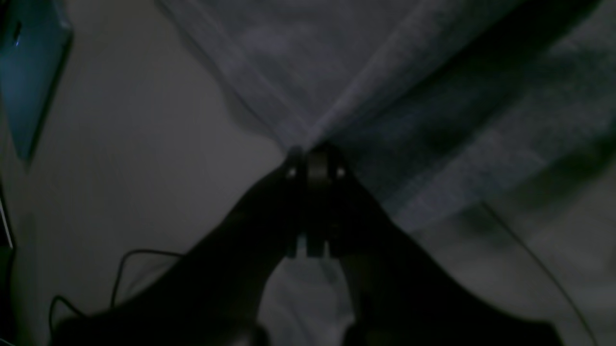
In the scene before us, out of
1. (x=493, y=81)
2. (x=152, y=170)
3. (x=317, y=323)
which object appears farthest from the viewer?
(x=152, y=170)

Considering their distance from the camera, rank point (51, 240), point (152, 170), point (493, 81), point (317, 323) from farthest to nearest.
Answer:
point (51, 240)
point (152, 170)
point (317, 323)
point (493, 81)

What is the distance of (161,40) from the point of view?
0.785 feet

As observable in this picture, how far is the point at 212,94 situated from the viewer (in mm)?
219

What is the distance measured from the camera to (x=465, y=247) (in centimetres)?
13.8

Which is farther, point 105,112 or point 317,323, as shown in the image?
point 105,112

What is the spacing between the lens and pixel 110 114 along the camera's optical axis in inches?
11.15

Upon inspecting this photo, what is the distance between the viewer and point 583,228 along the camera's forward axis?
11.6 cm

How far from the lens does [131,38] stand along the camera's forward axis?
10.18 inches

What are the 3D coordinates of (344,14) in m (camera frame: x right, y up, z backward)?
(0.018, 0.093, -0.150)

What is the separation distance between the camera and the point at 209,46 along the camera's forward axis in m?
0.201

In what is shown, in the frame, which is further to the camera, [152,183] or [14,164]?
[14,164]

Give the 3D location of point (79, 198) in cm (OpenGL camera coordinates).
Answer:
(-29.2, -2.9, -32.3)

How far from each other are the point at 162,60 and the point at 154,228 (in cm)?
16.4

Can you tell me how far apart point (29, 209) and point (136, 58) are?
1.119ft

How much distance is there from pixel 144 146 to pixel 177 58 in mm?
96

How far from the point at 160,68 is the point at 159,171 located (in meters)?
0.098

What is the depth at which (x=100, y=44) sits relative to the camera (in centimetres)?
28.3

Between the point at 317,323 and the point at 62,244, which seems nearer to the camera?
the point at 317,323

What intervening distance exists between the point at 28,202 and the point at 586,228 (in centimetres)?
63.0

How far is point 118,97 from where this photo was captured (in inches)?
10.83

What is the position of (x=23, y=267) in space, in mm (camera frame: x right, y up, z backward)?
(-479, -153, -421)

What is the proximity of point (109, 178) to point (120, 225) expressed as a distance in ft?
0.179
